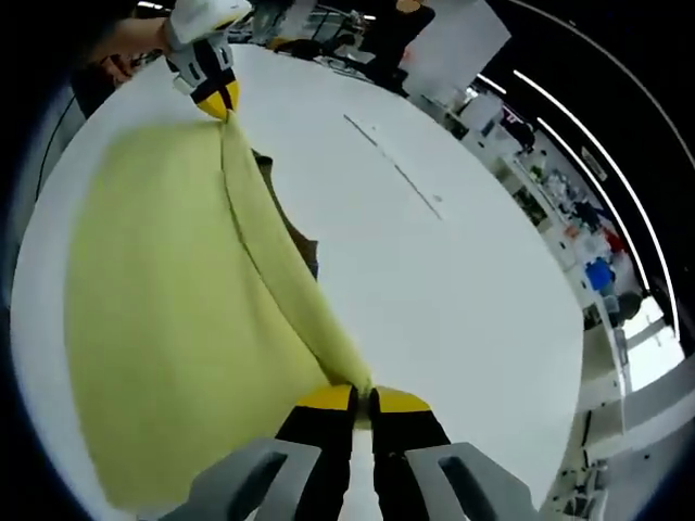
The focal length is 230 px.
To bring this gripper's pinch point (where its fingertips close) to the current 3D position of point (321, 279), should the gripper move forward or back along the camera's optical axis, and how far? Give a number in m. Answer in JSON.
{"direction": "forward", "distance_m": 0.027}

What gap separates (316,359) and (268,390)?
0.034m

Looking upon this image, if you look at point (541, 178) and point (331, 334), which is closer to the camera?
point (331, 334)

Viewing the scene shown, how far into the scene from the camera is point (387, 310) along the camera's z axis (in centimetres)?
16.3

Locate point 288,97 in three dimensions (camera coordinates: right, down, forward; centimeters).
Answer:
(-13.7, -35.0, 32.2)

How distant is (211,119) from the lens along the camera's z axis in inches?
7.61

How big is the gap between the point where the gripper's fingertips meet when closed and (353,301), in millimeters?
52

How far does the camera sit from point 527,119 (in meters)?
2.838

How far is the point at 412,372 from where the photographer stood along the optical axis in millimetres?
145

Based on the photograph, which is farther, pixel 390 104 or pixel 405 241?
pixel 390 104

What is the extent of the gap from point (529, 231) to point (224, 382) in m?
0.731

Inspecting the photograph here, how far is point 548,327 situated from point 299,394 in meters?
0.397

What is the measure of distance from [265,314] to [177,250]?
2.93 inches

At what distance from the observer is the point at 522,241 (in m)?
0.431

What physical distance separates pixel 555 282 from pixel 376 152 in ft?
1.760

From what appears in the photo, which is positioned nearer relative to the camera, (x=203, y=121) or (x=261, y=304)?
(x=261, y=304)

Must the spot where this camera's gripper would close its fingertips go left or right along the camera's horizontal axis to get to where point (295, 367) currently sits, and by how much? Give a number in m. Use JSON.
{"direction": "left", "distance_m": 0.048}

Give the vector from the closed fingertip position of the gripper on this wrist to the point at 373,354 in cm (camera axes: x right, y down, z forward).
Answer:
(-0.3, -0.8, 1.3)

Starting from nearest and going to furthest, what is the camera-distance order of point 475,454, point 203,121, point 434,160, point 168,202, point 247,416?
point 475,454 → point 247,416 → point 168,202 → point 203,121 → point 434,160

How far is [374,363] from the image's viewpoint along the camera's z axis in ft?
0.453

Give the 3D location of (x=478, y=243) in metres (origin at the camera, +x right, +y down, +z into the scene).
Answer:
(0.169, -0.052, 0.296)

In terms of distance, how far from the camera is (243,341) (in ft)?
0.371

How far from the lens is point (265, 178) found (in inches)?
7.06

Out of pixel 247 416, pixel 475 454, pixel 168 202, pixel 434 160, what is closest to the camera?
pixel 475 454

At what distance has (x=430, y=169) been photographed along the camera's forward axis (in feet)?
1.212

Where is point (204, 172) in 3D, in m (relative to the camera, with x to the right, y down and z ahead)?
(-0.137, -0.095, 0.153)

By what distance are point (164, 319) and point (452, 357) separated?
200 millimetres
